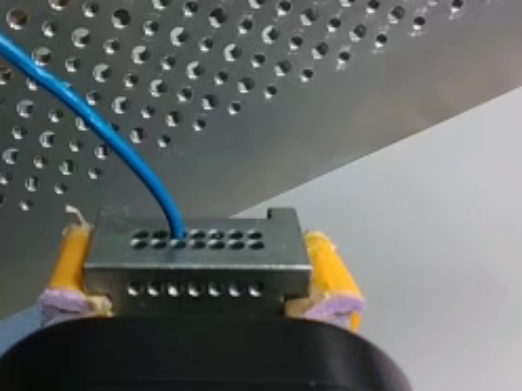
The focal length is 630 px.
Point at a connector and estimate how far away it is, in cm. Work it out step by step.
Position in the image: (194, 251)
Edge pixels: (87, 261), (308, 261)
Span in the image = 308 − 87 = 221 px
Actual span ≈ 4.0 cm
Distance from the camera = focal length × actual span / span in the image = 630 × 4.0 / 221 = 11.4 cm
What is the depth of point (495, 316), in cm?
49.3
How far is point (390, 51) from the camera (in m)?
0.323
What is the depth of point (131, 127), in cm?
31.9
